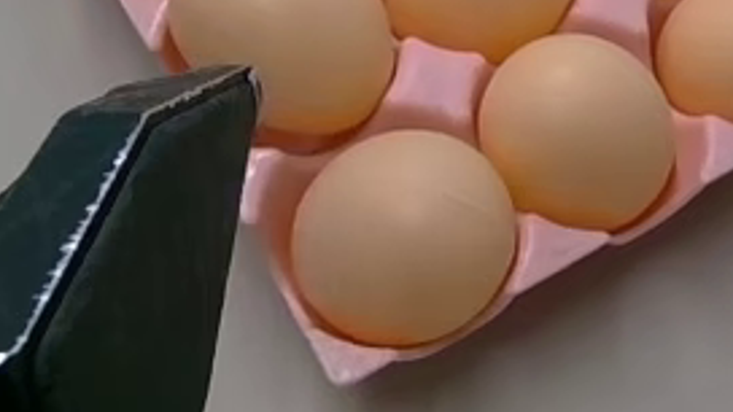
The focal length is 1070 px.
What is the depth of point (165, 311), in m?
0.074
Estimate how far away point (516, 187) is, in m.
0.202
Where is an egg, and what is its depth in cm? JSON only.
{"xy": [402, 227], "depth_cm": 18.5}
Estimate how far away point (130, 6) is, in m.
0.225
